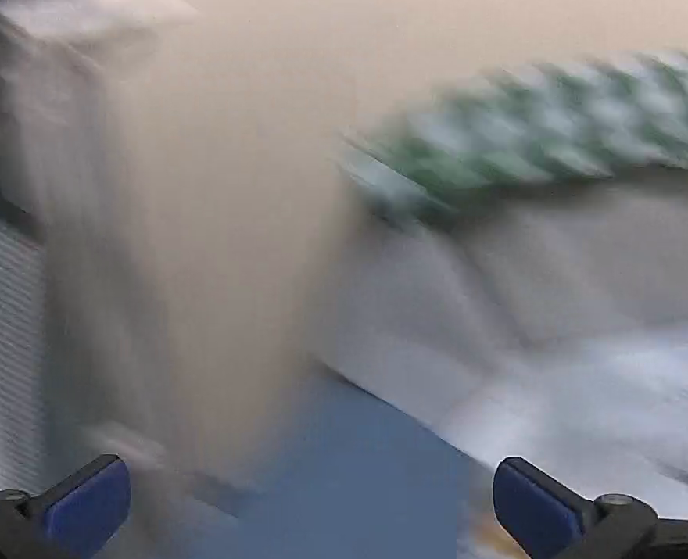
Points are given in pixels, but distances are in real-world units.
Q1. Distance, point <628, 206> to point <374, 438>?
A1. 345 mm

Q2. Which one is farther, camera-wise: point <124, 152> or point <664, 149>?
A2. Point <124, 152>

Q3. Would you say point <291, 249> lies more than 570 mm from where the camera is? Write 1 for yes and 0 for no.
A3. 1

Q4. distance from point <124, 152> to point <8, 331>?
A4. 397 mm

